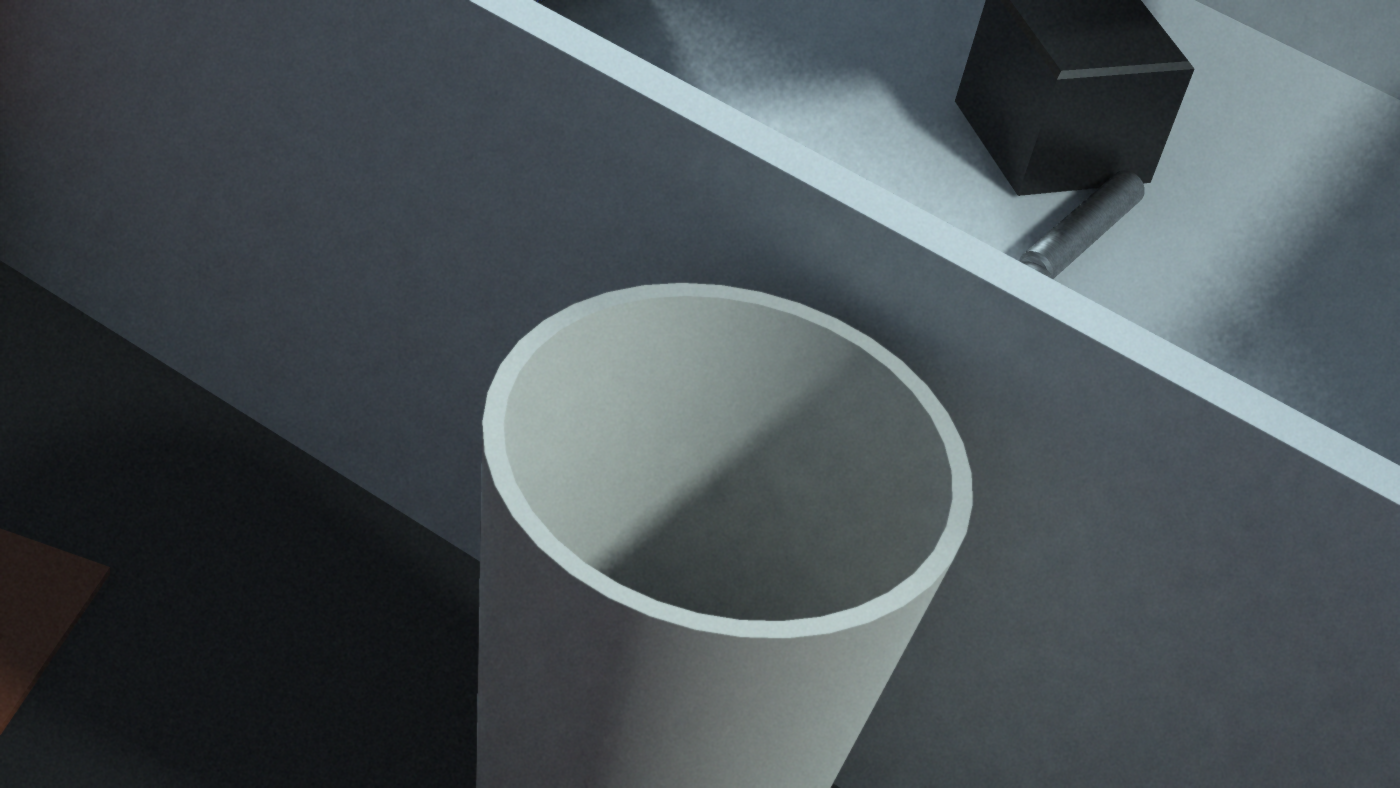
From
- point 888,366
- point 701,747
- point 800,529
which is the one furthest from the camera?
point 800,529

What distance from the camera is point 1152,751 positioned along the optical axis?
39.4cm

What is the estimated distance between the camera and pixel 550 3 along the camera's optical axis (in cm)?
60.1

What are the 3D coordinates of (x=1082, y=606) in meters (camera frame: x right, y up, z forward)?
(0.061, -0.034, 0.386)

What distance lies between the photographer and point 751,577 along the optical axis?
40.3 centimetres

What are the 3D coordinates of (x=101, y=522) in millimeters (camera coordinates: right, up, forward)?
(-112, -24, 457)

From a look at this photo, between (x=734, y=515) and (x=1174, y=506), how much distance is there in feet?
0.241

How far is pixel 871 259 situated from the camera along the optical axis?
14.68 inches

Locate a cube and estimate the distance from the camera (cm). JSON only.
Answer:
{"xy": [1072, 91], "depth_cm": 55.7}

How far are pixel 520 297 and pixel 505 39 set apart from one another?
50 mm

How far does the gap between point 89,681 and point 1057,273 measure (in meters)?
0.238

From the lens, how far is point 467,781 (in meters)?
0.428

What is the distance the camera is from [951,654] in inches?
16.06

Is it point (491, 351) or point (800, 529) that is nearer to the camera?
point (800, 529)

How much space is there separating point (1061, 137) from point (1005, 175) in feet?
0.062

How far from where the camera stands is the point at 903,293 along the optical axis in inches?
14.68

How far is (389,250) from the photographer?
0.434 meters

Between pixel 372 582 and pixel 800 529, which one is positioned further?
pixel 372 582
